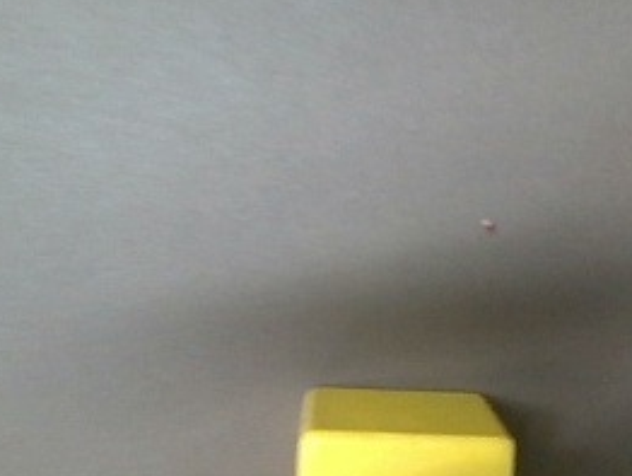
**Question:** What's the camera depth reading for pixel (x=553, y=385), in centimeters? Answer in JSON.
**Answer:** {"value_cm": 25.8}

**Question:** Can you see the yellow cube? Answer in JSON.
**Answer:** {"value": true}

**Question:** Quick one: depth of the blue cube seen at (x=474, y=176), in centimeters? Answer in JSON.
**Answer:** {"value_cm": null}

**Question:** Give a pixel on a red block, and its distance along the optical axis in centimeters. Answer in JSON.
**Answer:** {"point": null, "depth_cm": null}

